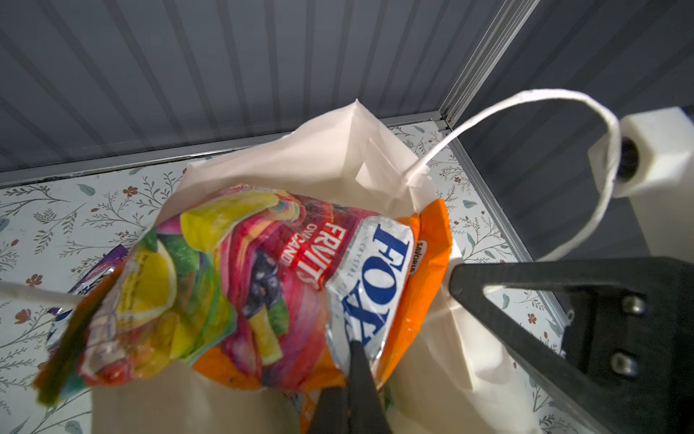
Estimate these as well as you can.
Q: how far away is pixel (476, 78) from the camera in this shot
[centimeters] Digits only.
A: 53.4
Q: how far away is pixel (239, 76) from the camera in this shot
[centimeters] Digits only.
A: 38.1
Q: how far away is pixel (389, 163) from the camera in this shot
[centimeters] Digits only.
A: 16.1
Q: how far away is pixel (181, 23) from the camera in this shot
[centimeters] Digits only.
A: 30.2
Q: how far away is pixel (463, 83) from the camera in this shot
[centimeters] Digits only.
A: 55.4
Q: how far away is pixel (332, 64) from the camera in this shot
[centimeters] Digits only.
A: 41.9
